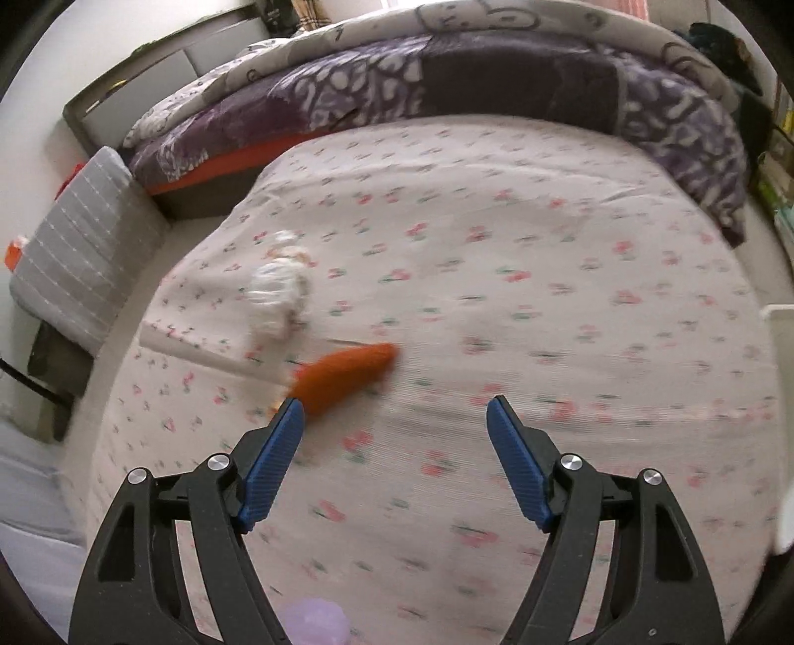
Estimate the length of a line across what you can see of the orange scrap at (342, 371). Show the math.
Physical size ≈ 2.6 cm
Edge pixels: (331, 353), (355, 393)
Size in pixels = √((355 − 331)² + (393 − 353)²) = 47 px
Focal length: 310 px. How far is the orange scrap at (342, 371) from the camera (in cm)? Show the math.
Distance from the camera = focal length × physical size / size in pixels = 310 × 2.6 / 47 = 17.1 cm
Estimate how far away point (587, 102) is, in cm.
25.0
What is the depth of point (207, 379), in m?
0.198
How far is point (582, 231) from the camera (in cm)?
18.1
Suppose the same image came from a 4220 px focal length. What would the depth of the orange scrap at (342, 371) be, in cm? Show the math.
Distance from the camera = focal length × physical size / size in pixels = 4220 × 2.6 / 47 = 233.4 cm
